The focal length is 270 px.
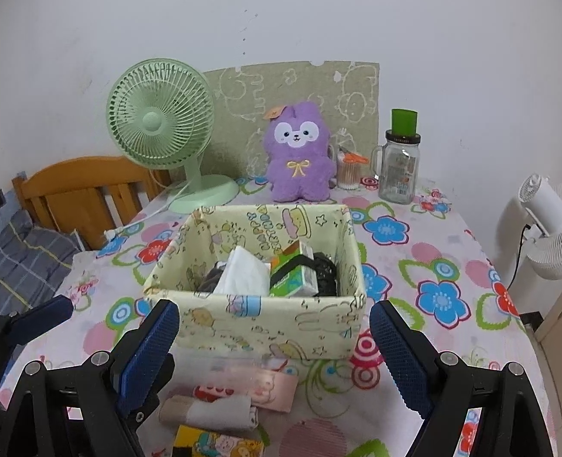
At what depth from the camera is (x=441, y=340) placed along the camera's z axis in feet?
0.790

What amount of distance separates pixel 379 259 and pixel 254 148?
41.6cm

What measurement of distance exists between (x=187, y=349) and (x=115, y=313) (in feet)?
0.467

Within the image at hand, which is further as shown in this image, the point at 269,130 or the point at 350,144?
the point at 350,144

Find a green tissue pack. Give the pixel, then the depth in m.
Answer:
(293,277), 0.271 m

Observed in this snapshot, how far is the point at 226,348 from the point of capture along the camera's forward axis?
23.9 cm

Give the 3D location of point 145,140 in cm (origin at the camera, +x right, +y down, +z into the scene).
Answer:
(-23.8, -15.7, 40.7)

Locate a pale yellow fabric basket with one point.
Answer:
(267, 315)

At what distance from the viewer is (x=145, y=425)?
0.181m

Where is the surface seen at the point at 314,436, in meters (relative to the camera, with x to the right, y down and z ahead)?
(0.031, 0.181, 0.177)

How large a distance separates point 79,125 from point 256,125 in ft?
1.987

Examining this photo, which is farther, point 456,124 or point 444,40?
point 456,124

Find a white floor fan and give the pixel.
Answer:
[555,225]

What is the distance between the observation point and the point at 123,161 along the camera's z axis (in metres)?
0.650

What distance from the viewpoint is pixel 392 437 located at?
0.537 ft

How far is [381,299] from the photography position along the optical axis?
0.306 metres

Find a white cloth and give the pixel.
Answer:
(244,272)

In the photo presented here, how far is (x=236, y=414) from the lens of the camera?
0.183 m

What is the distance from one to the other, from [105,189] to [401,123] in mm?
875

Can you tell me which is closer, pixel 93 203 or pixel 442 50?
pixel 442 50

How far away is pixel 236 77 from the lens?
0.539m
